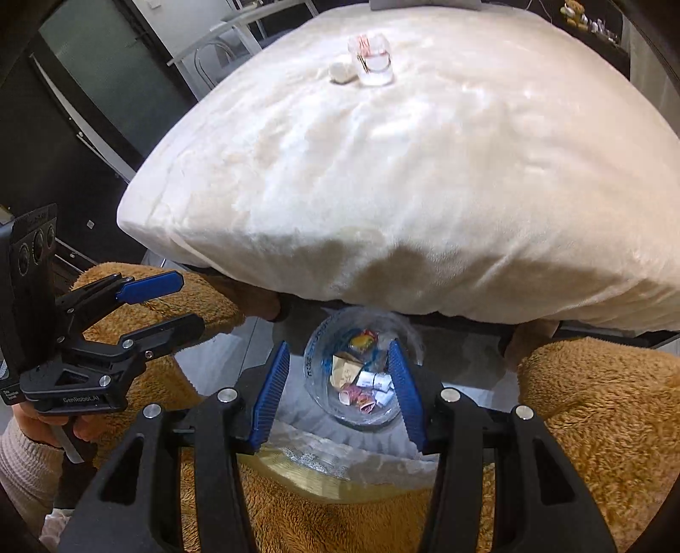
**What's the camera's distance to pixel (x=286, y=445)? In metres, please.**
0.375 metres

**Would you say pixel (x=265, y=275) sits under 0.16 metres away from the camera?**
No

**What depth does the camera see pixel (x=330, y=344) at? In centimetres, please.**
60.9 centimetres

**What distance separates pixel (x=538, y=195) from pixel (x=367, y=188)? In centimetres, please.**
17.5 centimetres

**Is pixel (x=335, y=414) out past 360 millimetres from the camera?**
Yes

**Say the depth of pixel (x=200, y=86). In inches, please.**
43.4 inches

